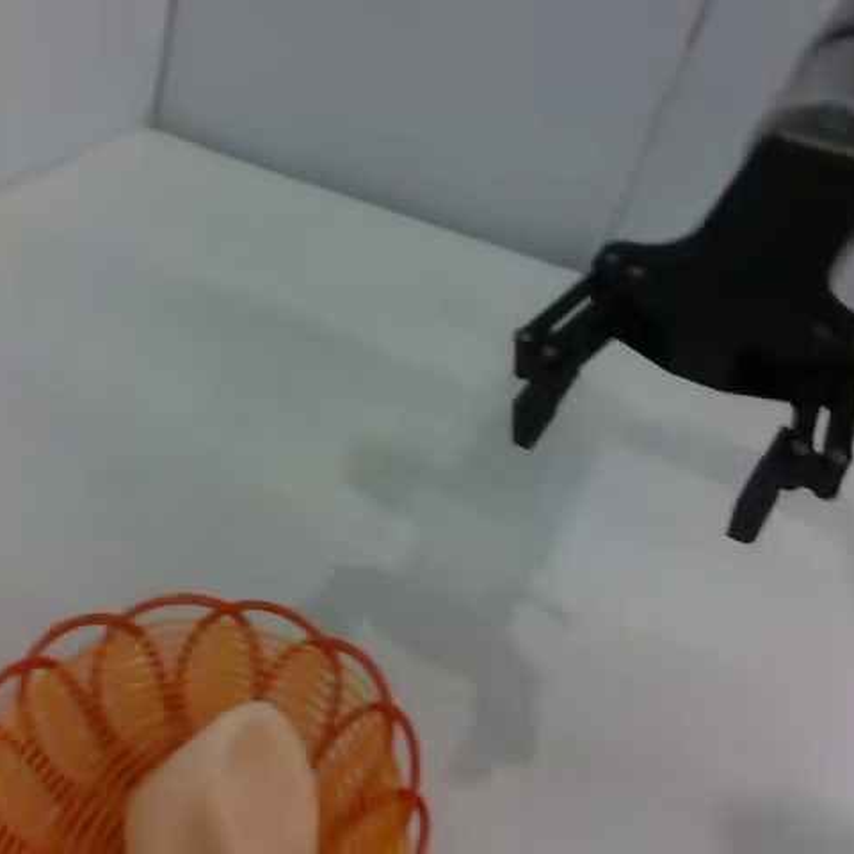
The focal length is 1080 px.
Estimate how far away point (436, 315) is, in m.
0.720
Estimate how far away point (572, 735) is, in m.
0.424
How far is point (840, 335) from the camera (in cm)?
34.7
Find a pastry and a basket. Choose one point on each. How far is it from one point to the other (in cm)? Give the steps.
Pastry: pixel (226, 781), depth ~ 29.1 cm
Basket: pixel (75, 723), depth ~ 33.3 cm
Offset across the image ~ 4.9 cm
Depth offset = 33.3 - 29.1 = 4.2 cm
Distance = sqrt(offset across the image**2 + depth offset**2) = sqrt(4.9**2 + 4.2**2) = 6.5 cm
